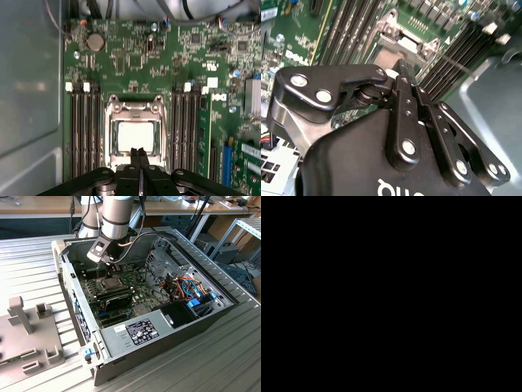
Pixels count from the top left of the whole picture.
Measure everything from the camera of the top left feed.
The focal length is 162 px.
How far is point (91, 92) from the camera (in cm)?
19.5
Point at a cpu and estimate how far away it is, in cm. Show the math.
Location: (135, 136)
Opposite edges: (117, 137), (153, 138)
Apparent size = √((153 − 117)² + (138 − 137)²) = 36 px
Real size ≈ 4.4 cm
Depth = focal length × real size / apparent size = 162 × 4.4 / 36 = 19.8 cm
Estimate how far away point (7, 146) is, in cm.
11.5
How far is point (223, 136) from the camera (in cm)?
20.5
